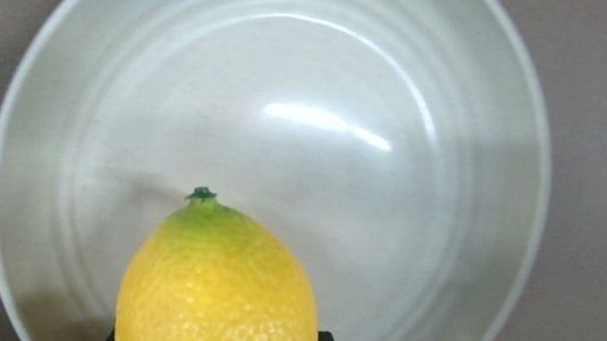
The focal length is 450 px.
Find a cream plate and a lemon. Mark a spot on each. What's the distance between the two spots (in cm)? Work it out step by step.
Cream plate: at (308, 63), depth ≈ 16.0 cm
Lemon: at (217, 311), depth ≈ 11.3 cm
Difference in the image plane ≈ 8.1 cm
Depth difference = 16.0 - 11.3 = 4.7 cm
Straight-line distance = √(difference in the image plane² + depth difference²) = √(8.1² + 4.7²) = 9.4 cm
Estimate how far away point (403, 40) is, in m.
0.16
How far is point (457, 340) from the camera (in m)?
0.18
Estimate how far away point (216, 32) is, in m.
0.15
